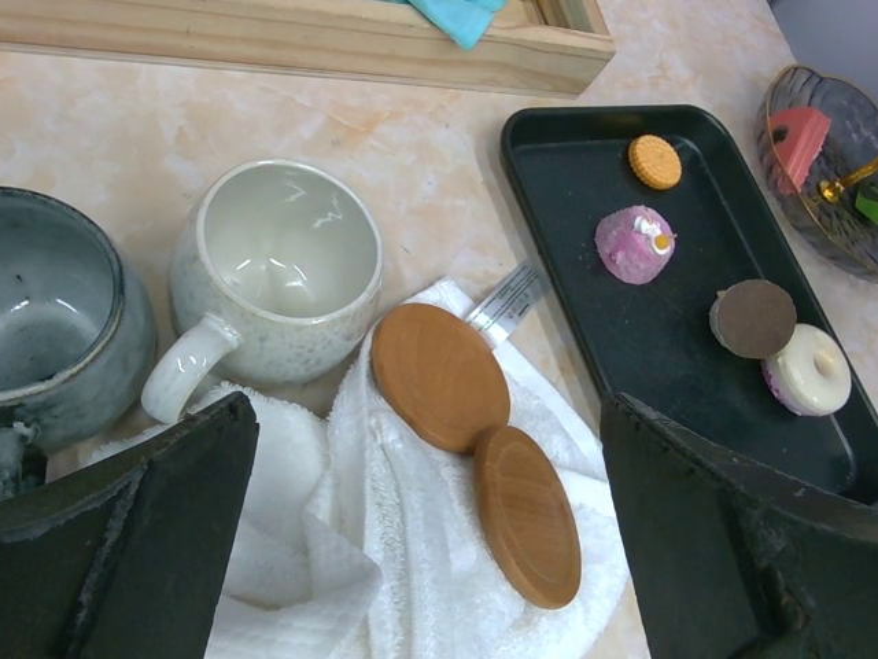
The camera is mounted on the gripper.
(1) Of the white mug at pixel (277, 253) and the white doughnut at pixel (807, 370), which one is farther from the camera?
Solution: white doughnut
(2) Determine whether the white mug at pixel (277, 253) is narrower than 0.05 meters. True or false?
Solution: False.
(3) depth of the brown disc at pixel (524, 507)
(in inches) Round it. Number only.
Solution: 11
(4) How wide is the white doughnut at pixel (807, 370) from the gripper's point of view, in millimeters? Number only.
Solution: 60
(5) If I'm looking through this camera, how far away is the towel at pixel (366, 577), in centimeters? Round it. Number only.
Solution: 20
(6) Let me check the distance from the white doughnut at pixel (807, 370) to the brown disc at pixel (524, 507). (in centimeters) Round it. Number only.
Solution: 27
